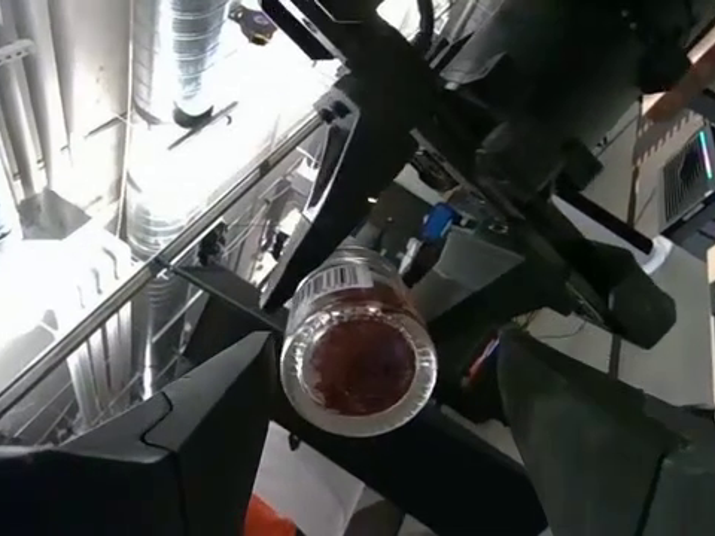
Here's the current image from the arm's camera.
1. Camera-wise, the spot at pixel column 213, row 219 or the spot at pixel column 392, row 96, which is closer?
the spot at pixel column 392, row 96
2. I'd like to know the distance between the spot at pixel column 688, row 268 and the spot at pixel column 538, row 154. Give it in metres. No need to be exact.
roughly 2.6 m
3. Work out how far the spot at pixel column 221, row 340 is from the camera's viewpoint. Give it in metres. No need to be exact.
roughly 1.6 m
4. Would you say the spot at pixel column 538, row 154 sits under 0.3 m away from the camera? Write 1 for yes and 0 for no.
1
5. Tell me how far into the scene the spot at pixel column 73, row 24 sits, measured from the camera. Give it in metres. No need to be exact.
roughly 2.4 m
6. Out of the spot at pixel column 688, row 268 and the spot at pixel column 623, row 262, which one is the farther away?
the spot at pixel column 688, row 268
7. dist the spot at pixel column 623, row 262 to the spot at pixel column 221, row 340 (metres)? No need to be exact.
roughly 1.6 m
